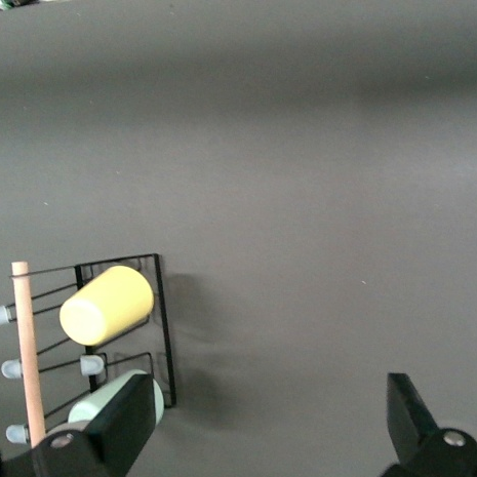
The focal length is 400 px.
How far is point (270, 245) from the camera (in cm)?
54.7
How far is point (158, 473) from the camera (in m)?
0.593
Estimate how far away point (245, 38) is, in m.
0.539
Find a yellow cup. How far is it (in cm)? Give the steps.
Pixel: (116, 300)
Opposite edges: (66, 333), (146, 280)
Size in pixels = sqrt((146 - 66)^2 + (333 - 280)^2) = 96 px
Physical size ≈ 11.5 cm
Depth = focal length * physical size / size in pixels = 400 * 11.5 / 96 = 47.9 cm
